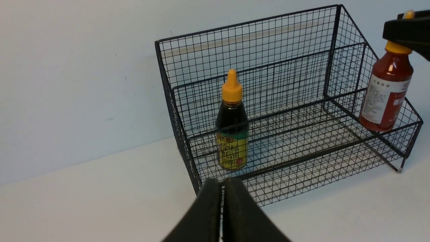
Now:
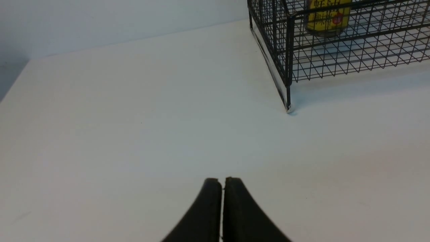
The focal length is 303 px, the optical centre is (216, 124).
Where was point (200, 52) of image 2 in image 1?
[138, 177]
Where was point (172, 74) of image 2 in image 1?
[116, 205]
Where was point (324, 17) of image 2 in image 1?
[229, 160]
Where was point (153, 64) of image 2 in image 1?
[97, 194]
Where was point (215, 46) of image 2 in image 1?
[150, 168]
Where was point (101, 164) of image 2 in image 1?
out of view
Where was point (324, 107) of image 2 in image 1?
hidden
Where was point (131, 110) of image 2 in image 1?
out of view
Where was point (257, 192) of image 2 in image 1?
out of view
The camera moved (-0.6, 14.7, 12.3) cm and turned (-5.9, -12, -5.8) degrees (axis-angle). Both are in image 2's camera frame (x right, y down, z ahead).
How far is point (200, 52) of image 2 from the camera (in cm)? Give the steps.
Same point in image 1: (138, 177)
Lens distortion: small
Corrected for the turn = (138, 177) rotated by (5.9, 12, 5.8) degrees = (200, 139)
Disparity in y = 139 - 52 = 87 px
Pixels from centre = 139 - 124 = 15 px
Depth = (focal length * move down - pixels from centre * move ahead) / disparity = (303 * 14.7 - 15 * 12.3) / 87 = (4454.1 - 184.5) / 87 = 4269.6 / 87 = 49.1 cm
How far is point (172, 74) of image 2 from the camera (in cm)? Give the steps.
Same point in image 1: (116, 205)
Lens distortion: small
Corrected for the turn = (116, 205) rotated by (5.9, 12, 5.8) degrees = (178, 163)
Disparity in y = 163 - 74 = 89 px
Pixels from centre = 163 - 124 = 39 px
Depth = (focal length * move down - pixels from centre * move ahead) / disparity = (303 * 14.7 - 39 * 12.3) / 89 = (4454.1 - 479.7) / 89 = 3974.4 / 89 = 44.7 cm
